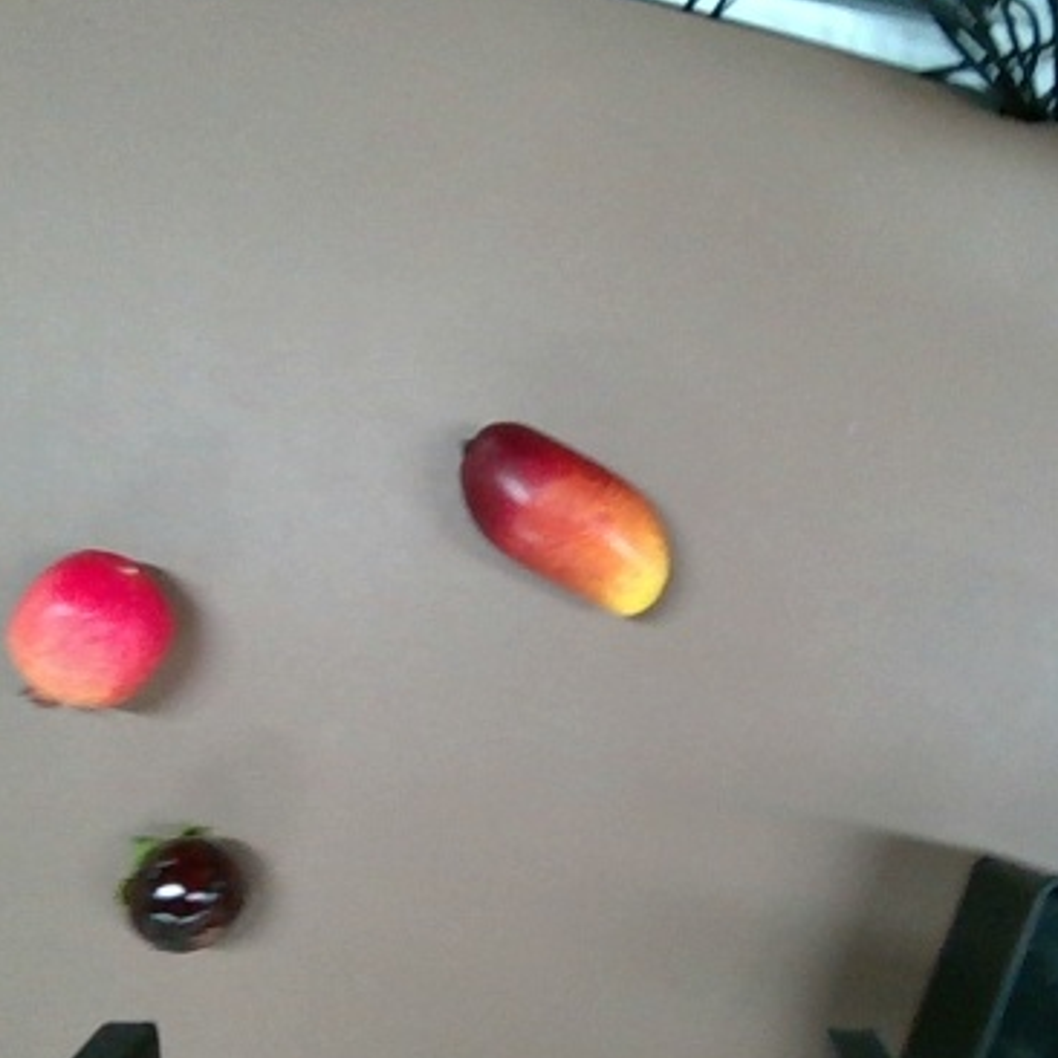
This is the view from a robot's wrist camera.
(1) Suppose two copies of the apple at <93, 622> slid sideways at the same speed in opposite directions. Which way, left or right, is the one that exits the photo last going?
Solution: right
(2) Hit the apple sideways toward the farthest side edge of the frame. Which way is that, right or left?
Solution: right
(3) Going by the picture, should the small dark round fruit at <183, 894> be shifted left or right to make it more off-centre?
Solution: left
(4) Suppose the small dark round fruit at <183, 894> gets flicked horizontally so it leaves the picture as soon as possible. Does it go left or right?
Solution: left
